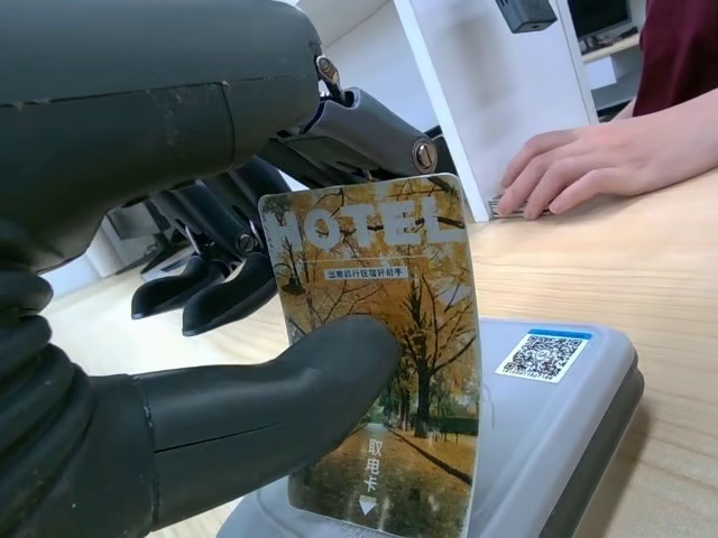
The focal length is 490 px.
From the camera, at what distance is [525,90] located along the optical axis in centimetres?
40.6

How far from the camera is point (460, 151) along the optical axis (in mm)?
378

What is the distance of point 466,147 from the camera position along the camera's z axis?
374 millimetres

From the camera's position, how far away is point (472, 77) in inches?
14.76

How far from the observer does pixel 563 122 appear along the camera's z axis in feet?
1.42

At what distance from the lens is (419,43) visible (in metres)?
0.35

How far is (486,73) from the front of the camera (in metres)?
0.38

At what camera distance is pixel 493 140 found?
387 millimetres
